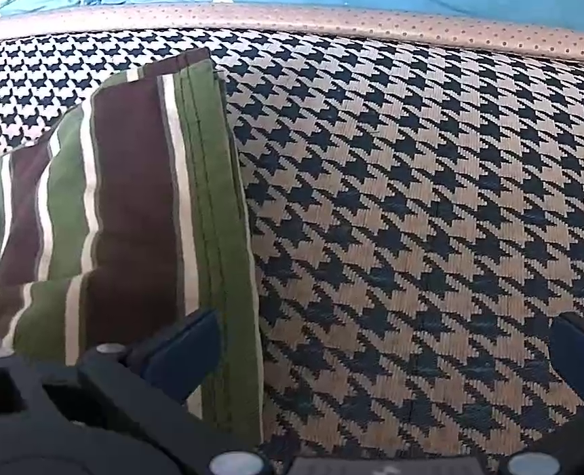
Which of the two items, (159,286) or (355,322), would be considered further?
(355,322)

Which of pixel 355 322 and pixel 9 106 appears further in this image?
pixel 9 106

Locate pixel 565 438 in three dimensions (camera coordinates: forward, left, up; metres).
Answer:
(0.058, -0.036, -0.029)

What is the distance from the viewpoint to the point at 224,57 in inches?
14.13

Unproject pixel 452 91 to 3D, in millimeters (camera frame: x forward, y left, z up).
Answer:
(314, -105, 97)

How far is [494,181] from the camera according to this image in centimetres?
26.2

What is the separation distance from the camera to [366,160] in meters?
0.280

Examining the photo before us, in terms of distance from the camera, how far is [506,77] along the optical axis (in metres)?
0.323

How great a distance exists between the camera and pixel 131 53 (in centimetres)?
37.8

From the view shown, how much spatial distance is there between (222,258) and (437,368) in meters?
0.100

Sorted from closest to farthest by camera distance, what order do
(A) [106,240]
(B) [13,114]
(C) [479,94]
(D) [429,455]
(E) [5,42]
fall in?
(D) [429,455] → (A) [106,240] → (C) [479,94] → (B) [13,114] → (E) [5,42]

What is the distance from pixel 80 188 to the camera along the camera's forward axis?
9.48 inches

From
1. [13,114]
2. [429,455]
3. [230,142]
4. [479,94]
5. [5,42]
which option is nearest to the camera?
[429,455]

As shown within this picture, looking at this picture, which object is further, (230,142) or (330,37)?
(330,37)

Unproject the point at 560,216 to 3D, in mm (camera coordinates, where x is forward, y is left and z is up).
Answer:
(242, -142, 10)

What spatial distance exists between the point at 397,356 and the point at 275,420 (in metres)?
0.059

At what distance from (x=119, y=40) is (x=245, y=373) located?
332 mm

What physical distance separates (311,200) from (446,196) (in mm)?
72

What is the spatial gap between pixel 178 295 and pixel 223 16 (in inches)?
11.12

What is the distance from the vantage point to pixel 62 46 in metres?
0.408

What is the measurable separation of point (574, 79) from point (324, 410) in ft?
0.972

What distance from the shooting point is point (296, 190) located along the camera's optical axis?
0.893ft

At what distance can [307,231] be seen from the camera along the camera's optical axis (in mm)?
256
